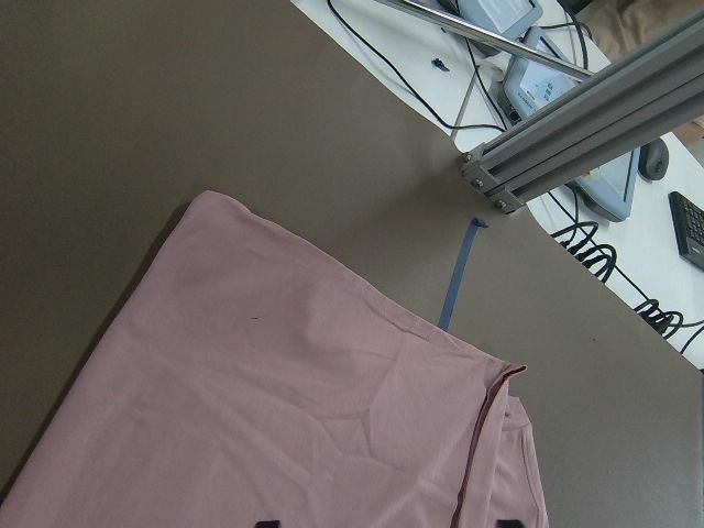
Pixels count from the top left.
Depth comparison between the spot at (23, 30) and the spot at (426, 295): which is farther?
The spot at (426, 295).
20 in: is the spot at (188, 331) farther than that from the camera? Answer yes or no.
No.
Looking from the camera, how much further away is the spot at (534, 224) than the spot at (238, 378)?
About 8.8 in.
Can you tell how far the spot at (553, 133) is from the camera?
About 16.3 in.
Give the 3D distance separating the spot at (426, 295) and the spot at (238, 378).
About 6.8 in.
How far is the spot at (535, 231) from me, looking through this camera?
About 20.6 in.
How far apart, point to point, are the spot at (553, 133) and the spot at (188, 331)?
About 12.5 in.
Please estimate how far the spot at (534, 224) lies from the spot at (535, 231).
About 0.3 in.
